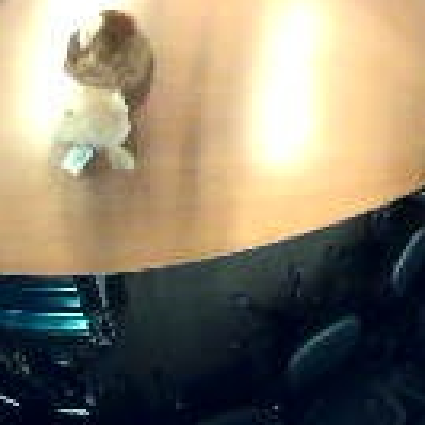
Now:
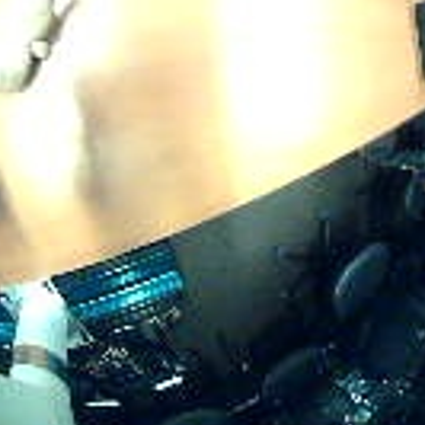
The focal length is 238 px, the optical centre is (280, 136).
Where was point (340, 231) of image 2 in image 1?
[312, 292]
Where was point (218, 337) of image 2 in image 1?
[153, 370]
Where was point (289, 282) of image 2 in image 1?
[243, 334]
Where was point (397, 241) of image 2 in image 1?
[374, 312]
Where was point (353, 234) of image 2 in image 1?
[325, 298]
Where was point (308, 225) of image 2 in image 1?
[279, 278]
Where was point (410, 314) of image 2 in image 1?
[371, 392]
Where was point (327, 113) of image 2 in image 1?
[320, 166]
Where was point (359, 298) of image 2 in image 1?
[317, 370]
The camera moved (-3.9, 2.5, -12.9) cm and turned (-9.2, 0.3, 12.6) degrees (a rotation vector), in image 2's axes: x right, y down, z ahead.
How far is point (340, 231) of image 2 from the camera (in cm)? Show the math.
Match in image 1: (312, 292)
Lens distortion: too large to triangulate
Depth by eye ≈ 190.5 cm
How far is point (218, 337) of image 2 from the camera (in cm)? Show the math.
Match in image 1: (153, 370)
Lens distortion: too large to triangulate
Depth by eye ≈ 128.0 cm
